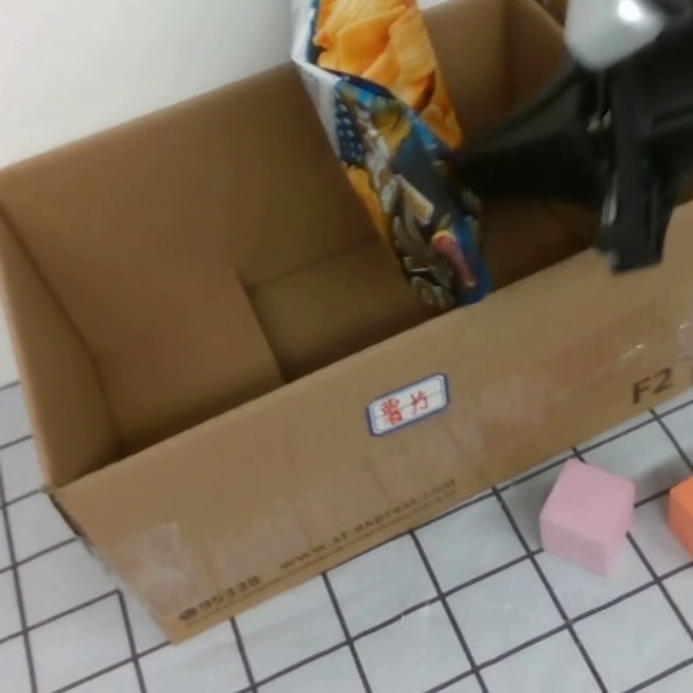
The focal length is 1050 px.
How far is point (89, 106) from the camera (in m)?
0.546
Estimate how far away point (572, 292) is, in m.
0.459
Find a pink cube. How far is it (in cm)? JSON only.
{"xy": [591, 502], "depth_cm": 50.8}
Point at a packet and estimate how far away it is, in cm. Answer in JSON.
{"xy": [363, 51], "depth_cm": 48.6}
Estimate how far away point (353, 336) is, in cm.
61.8
